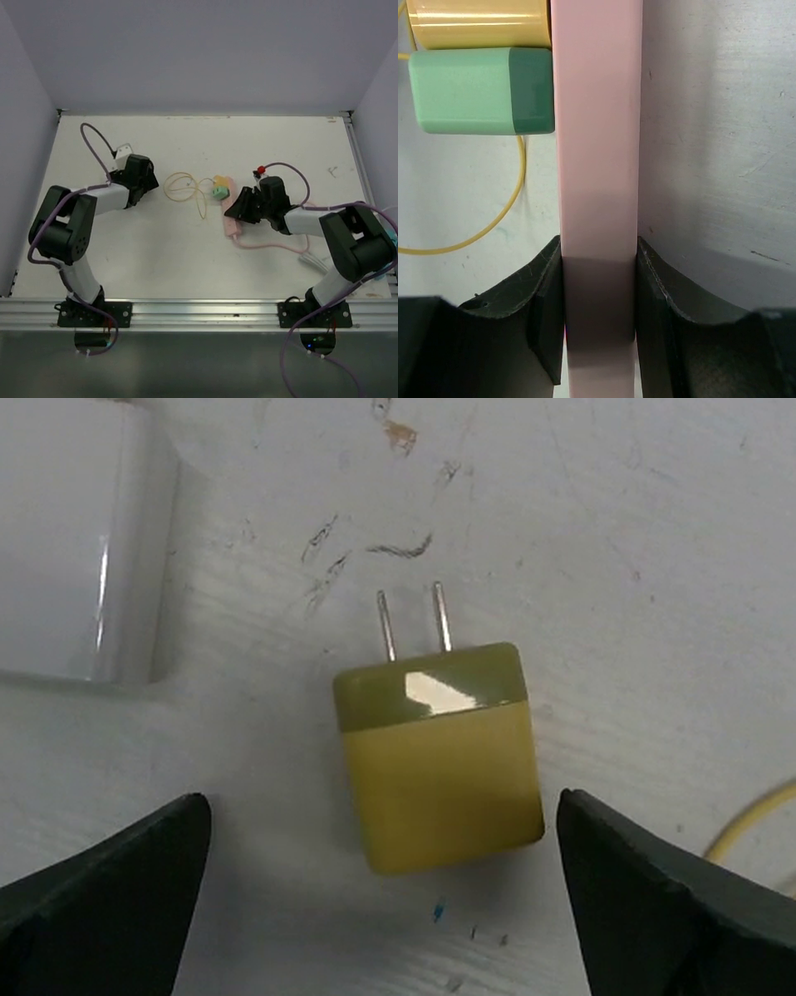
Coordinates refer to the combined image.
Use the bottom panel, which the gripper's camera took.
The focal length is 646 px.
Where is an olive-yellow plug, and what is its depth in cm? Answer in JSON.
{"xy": [440, 763], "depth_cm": 13.4}
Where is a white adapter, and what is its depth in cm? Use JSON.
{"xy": [14, 531], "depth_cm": 12.2}
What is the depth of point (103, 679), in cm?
12.5
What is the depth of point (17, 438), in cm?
12.2
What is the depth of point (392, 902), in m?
0.16
